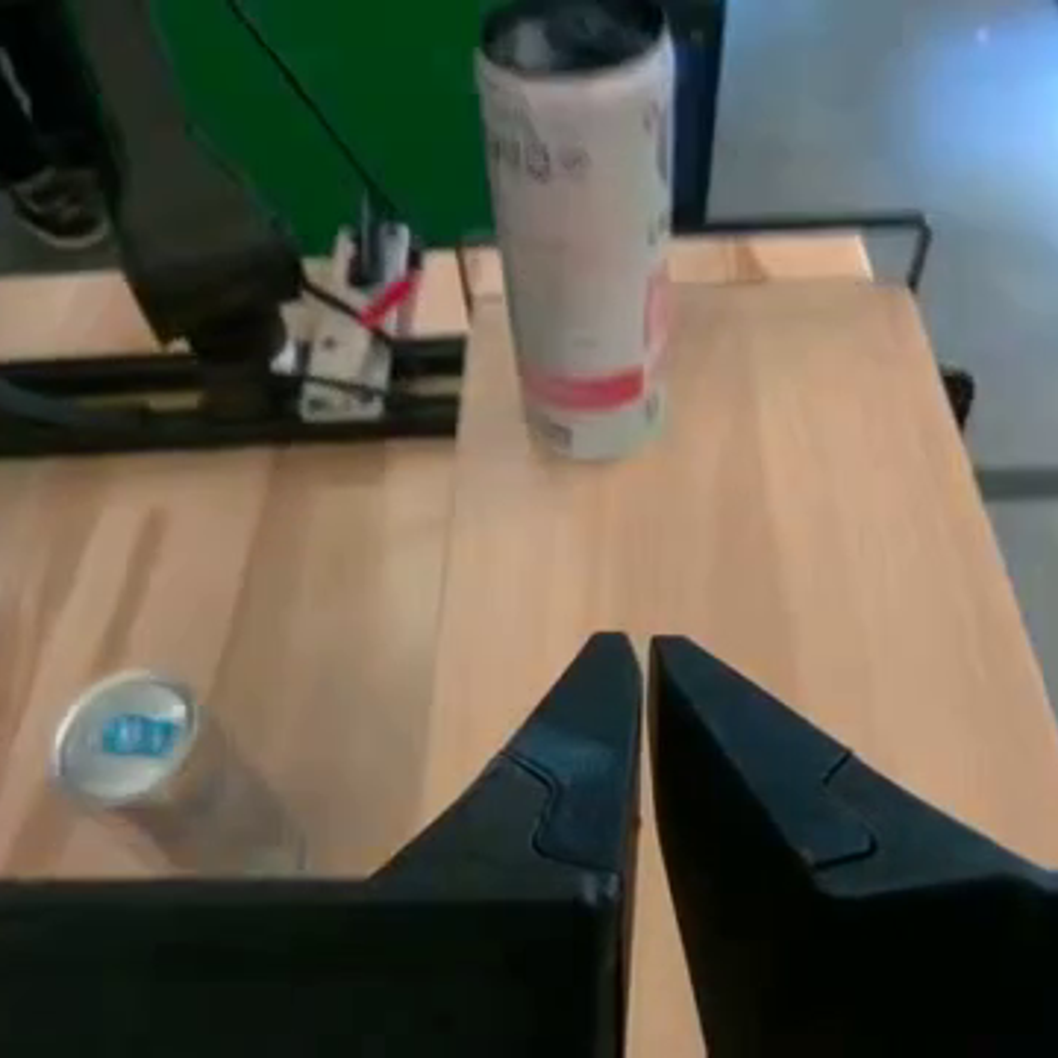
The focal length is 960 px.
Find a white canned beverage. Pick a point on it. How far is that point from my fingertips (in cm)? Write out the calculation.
Where the fingertips would meet: at (661, 684), depth ≈ 10.9 cm
White canned beverage: at (577, 63), depth ≈ 26.0 cm
Ahead = object depth − fingertip depth = 26.0 − 10.9 = 15.1 cm
Right of the fingertips ≈ -0.8 cm
Down from the fingertips ≈ -14.3 cm
Total distance = √(ahead² + right² + down²) = √(15.1² + (-0.8)² + (-14.3)²) = 20.8 cm
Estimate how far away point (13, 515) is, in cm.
57.5
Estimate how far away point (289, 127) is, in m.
1.428
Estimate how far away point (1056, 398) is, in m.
1.700
